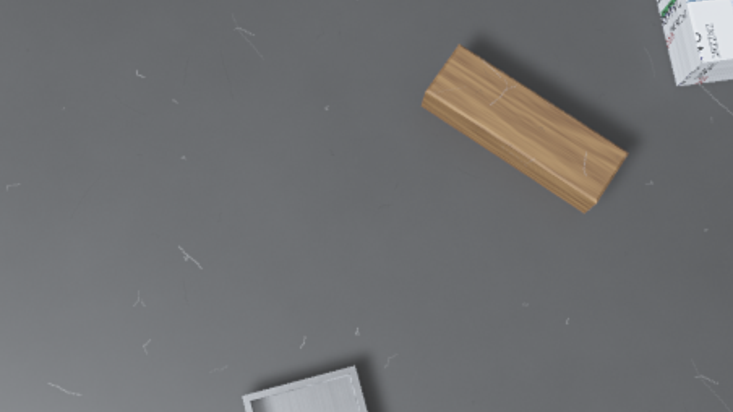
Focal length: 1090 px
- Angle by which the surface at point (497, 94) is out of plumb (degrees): 90
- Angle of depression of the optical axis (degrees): 78
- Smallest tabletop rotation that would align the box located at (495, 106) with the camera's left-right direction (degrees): 34
